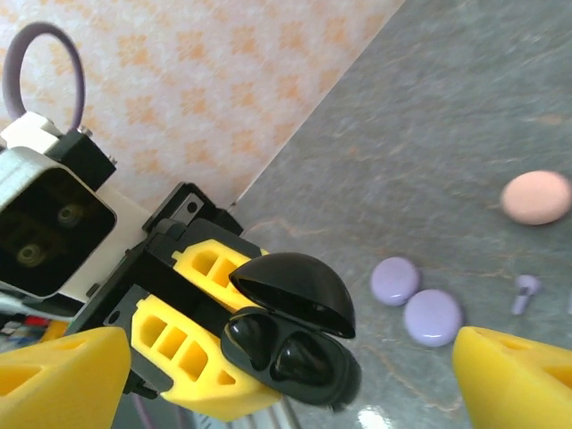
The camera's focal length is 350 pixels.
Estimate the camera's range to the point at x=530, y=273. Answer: 28.3 centimetres
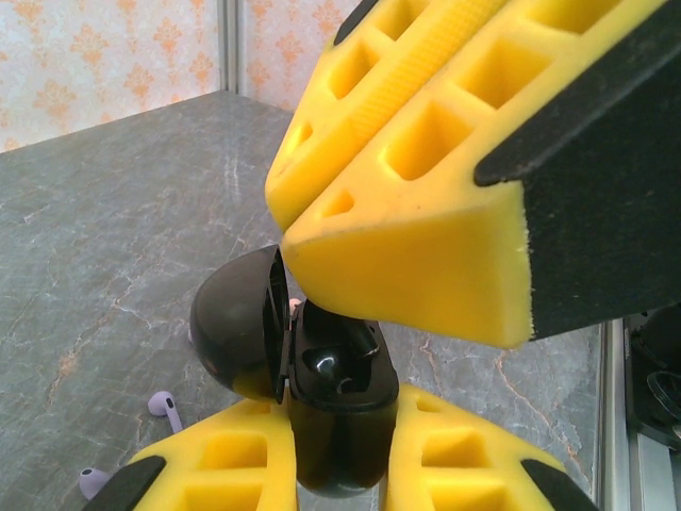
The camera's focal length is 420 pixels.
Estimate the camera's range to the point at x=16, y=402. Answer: 27.5 centimetres
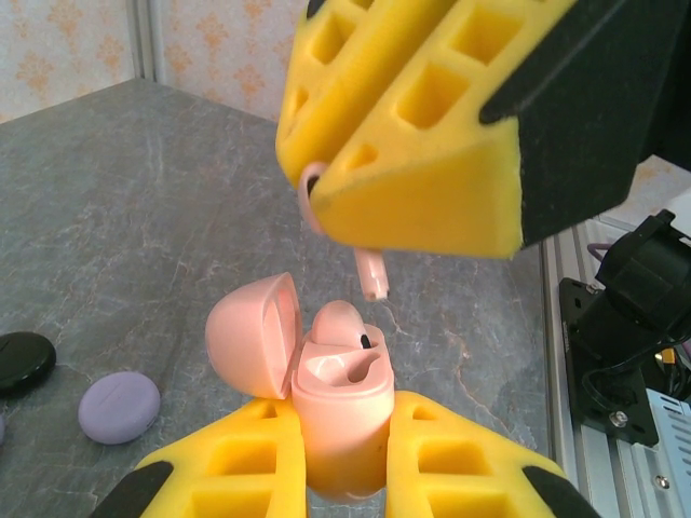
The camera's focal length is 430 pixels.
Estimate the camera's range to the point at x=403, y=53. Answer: 8.9 centimetres
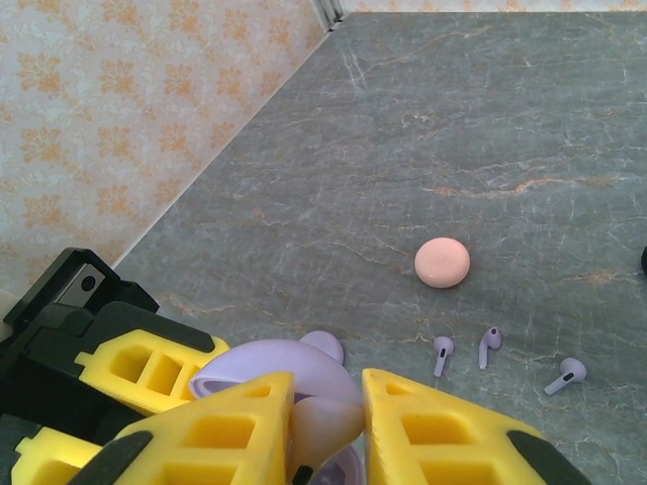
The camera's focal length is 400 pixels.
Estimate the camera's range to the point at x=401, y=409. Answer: 7.0 centimetres
